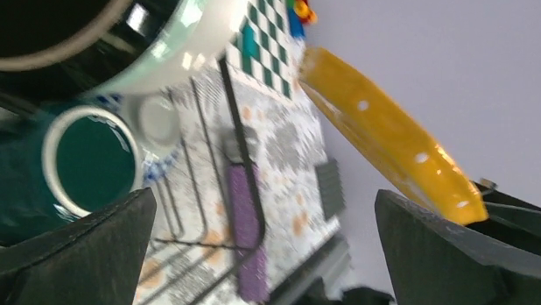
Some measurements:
Q1. If you were aiming the camera, would you swing it right or left to put the teal mug dead centre?
A1. left

Q2. If the image's left-right axis were reversed, which side of the glittery purple cylinder at (x=251, y=272) would the teal mug be on: right or left?
A2. right

Q3. If the camera moved only as far as the glittery purple cylinder at (x=251, y=272) is away, would it still fall short of the teal mug?
A3. no

Q4. If I tell someone to run a cable straight from the camera to one object, which needs more cable, the glittery purple cylinder at (x=251, y=272) or the teal mug?
A4. the glittery purple cylinder

